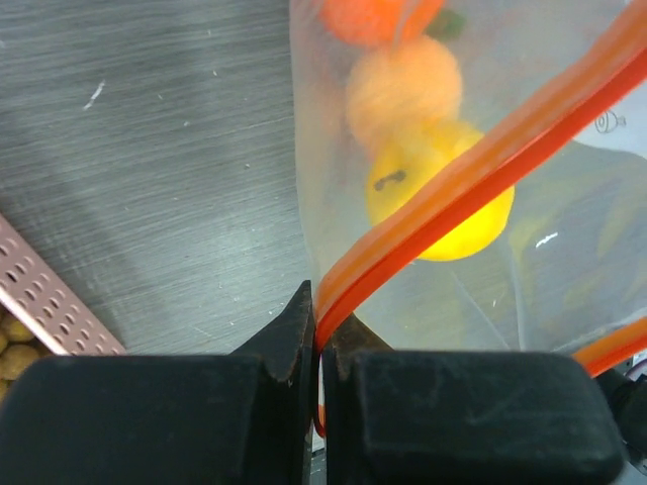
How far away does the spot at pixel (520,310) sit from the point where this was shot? approximately 45.8 cm
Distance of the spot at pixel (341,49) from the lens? approximately 31.6 cm
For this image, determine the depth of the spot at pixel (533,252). approximately 44.1 cm
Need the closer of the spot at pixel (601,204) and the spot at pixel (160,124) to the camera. the spot at pixel (160,124)
